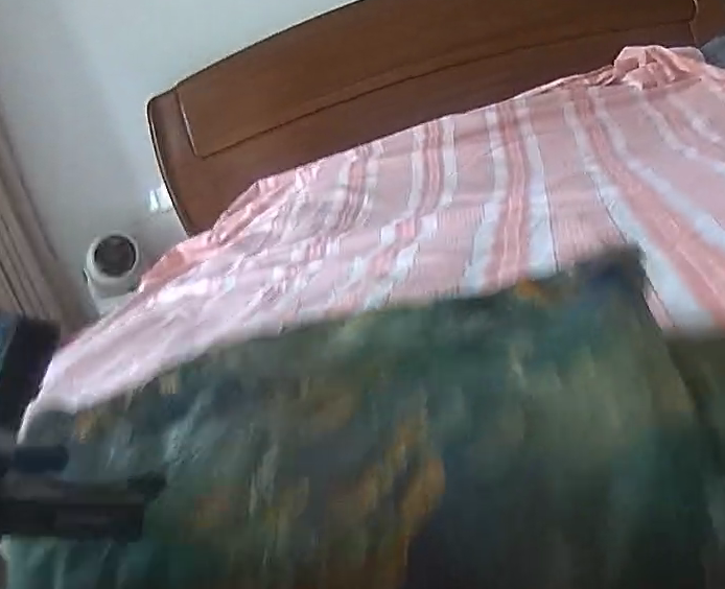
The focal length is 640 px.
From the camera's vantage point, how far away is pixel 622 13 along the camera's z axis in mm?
1567

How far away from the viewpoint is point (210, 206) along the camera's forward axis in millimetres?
2126

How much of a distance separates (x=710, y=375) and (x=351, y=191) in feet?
4.388

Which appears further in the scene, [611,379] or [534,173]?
[534,173]

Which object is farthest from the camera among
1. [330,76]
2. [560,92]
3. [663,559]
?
[330,76]

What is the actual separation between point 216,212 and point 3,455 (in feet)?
6.385

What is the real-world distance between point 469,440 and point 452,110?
1666mm

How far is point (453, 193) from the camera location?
1.303 m

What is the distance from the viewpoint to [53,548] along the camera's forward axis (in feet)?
0.962

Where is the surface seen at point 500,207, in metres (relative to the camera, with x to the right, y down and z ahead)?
(0.222, -0.150, 1.041)

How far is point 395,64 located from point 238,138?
0.555 m

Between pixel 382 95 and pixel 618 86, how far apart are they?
2.181 ft

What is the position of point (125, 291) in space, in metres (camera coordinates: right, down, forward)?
(-0.878, -0.048, 2.295)

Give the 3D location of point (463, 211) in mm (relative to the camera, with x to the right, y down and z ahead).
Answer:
(170, -148, 1109)

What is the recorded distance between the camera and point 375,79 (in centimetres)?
183.8

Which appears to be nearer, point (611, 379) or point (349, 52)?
point (611, 379)

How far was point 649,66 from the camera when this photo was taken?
58.17 inches

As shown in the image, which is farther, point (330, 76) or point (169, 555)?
point (330, 76)

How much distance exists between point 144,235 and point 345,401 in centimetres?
229.1

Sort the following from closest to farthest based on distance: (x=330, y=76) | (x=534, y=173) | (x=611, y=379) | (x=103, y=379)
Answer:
(x=611, y=379) < (x=103, y=379) < (x=534, y=173) < (x=330, y=76)

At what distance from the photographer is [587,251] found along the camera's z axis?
0.659 metres

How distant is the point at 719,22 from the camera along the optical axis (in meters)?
1.478

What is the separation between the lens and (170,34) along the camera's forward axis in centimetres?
212.2
